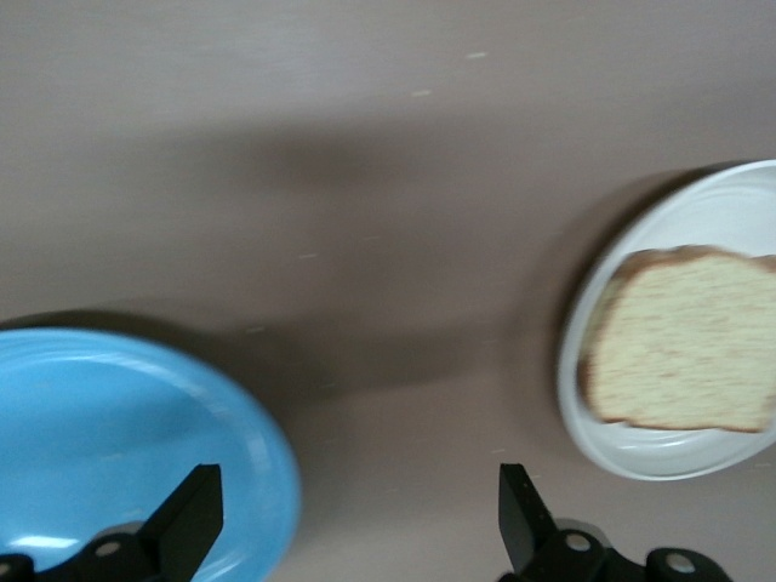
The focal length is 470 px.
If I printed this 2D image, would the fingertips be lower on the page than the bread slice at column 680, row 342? Yes.
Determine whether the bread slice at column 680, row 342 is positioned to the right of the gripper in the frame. yes
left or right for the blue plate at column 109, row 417 Left!
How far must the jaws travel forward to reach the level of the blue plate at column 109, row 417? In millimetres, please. Close to 64 millimetres.
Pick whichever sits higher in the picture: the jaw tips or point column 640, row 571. The jaw tips are higher in the picture.
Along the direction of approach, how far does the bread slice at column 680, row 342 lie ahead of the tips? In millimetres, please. 112 millimetres more.
